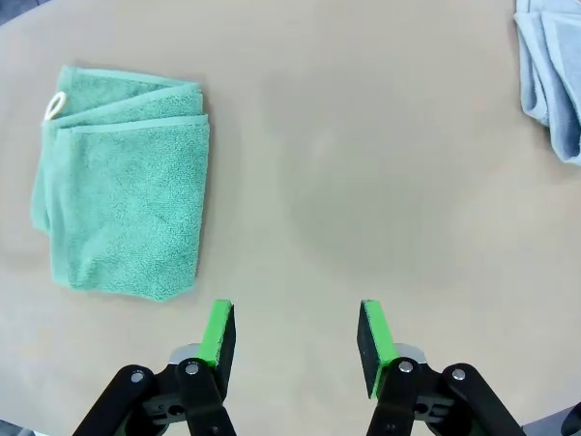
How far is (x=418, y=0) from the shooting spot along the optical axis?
0.876ft

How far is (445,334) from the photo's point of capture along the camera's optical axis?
1.097ft

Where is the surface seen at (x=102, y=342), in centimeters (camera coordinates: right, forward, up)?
(-21.7, 34.7, -14.3)

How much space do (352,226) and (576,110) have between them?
0.860ft

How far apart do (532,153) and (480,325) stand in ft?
0.626

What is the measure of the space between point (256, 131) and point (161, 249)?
131 millimetres

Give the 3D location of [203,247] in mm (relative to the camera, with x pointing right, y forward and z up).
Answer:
(-81, 318, -28)

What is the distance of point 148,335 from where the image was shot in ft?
1.122

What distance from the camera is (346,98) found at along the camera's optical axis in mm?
289

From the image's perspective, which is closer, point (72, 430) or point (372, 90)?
point (372, 90)

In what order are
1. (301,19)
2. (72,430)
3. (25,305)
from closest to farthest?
(301,19) < (25,305) < (72,430)

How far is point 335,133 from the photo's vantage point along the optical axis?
0.296 metres

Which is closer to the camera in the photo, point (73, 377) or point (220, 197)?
point (220, 197)

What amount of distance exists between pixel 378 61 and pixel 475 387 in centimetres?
27.3

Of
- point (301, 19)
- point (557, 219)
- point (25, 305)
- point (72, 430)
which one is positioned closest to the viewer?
point (301, 19)

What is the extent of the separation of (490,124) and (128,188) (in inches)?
13.37

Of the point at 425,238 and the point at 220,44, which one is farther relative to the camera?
the point at 425,238

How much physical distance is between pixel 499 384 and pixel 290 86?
0.419 m

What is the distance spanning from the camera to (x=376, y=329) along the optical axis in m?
0.118

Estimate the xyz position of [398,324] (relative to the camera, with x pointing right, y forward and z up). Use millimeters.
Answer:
(110, 332, -107)

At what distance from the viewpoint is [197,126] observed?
27.3cm

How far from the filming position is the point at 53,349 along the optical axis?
35.4 centimetres

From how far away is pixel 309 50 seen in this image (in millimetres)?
281
